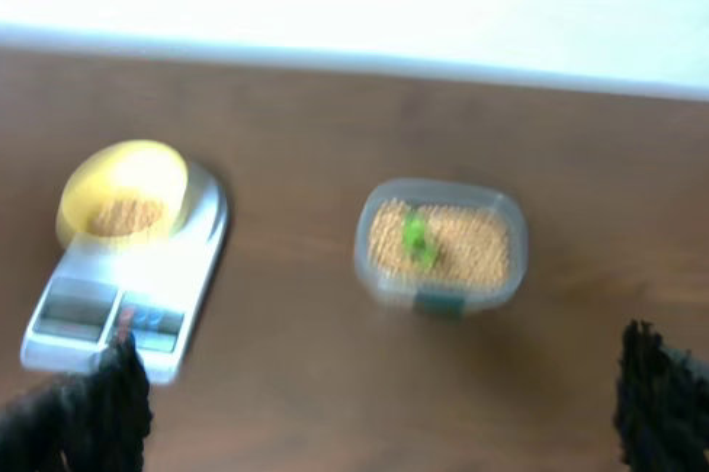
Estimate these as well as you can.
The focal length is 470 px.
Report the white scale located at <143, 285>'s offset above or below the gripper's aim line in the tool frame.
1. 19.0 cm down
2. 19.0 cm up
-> 1
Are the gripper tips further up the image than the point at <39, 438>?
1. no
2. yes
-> 2
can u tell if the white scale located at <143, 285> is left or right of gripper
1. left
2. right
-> 1
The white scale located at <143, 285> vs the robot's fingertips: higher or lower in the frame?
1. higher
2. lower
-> 1
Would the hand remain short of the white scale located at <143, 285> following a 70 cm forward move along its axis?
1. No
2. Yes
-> 1
